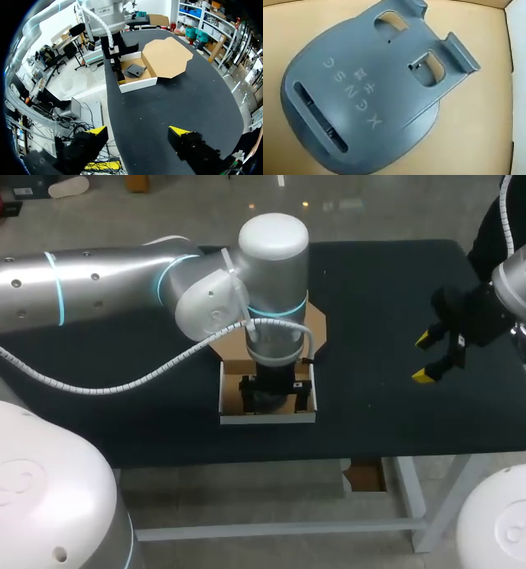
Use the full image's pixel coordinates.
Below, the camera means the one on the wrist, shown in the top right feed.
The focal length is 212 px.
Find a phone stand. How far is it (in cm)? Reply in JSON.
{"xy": [360, 98], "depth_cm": 9.0}
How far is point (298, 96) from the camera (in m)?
0.09
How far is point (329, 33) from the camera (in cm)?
9.1
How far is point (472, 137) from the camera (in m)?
0.12
